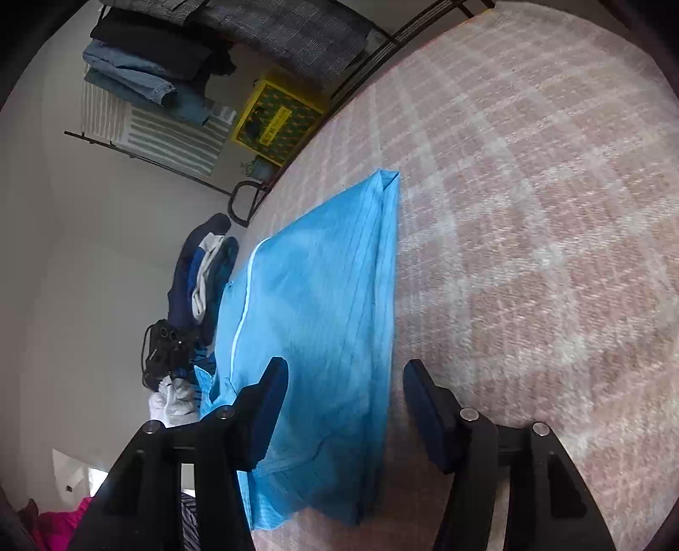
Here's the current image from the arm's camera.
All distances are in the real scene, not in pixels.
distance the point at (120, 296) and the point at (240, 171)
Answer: Approx. 157.5 centimetres
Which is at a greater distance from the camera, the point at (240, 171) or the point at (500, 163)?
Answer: The point at (240, 171)
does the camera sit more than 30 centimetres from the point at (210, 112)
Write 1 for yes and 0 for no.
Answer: 1
